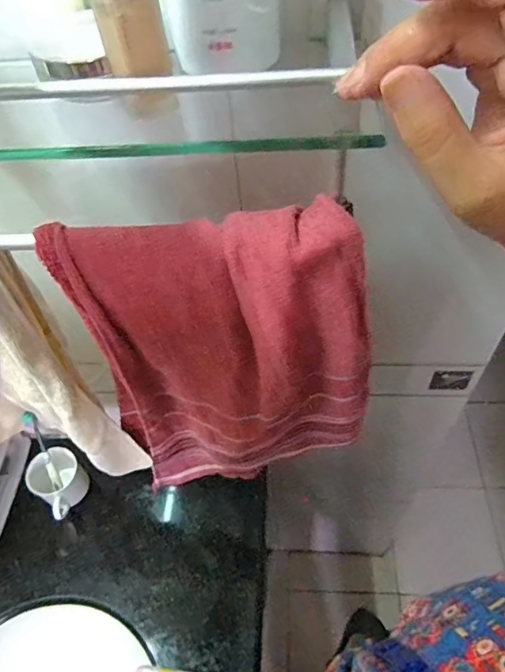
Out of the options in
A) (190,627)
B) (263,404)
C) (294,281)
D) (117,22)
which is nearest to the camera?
(117,22)

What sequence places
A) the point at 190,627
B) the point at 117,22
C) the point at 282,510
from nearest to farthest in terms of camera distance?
1. the point at 117,22
2. the point at 190,627
3. the point at 282,510

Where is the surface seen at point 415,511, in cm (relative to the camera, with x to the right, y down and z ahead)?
(50.1, 54.0, 150.3)

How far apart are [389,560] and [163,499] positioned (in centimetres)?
94.5

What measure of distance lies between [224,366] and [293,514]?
3.735 feet

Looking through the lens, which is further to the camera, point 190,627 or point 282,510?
point 282,510

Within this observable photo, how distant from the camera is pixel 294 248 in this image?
0.314m

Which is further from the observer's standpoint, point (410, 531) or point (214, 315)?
point (410, 531)

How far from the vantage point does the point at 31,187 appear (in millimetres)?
456

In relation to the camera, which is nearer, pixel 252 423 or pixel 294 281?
pixel 294 281

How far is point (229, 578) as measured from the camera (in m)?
0.724

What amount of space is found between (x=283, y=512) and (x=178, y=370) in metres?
1.107

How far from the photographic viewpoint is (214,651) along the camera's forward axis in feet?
2.223

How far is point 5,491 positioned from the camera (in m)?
0.825

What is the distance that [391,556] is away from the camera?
145.4 centimetres

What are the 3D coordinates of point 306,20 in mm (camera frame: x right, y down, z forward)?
(36, -209, 325)

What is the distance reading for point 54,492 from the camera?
2.544 feet

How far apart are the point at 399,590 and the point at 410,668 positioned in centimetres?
128.8

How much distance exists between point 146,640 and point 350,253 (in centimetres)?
64.4

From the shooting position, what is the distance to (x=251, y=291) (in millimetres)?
345

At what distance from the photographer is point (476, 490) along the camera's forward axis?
1.515 m

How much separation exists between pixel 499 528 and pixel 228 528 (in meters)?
1.090

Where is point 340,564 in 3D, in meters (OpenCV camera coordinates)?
(0.256, 0.666, 1.425)
